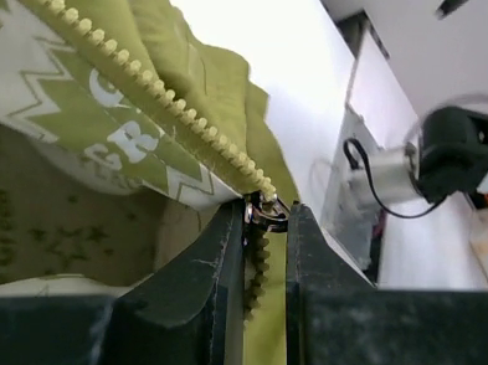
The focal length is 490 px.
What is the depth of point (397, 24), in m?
0.767
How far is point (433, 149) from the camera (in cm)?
49.7
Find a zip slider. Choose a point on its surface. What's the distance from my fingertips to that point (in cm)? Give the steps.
Where the fingertips would meet: at (270, 215), depth ~ 14.9 cm
Zip slider: at (265, 212), depth ~ 13.4 cm
Forward = object depth - fingertip depth = 13.4 - 14.9 = -1.5 cm
Right of the fingertips ~ -0.1 cm
Down from the fingertips ~ -0.2 cm
Total distance = sqrt(forward**2 + right**2 + down**2) = sqrt((-1.5)**2 + (-0.1)**2 + (-0.2)**2) = 1.5 cm
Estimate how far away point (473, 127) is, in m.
0.499
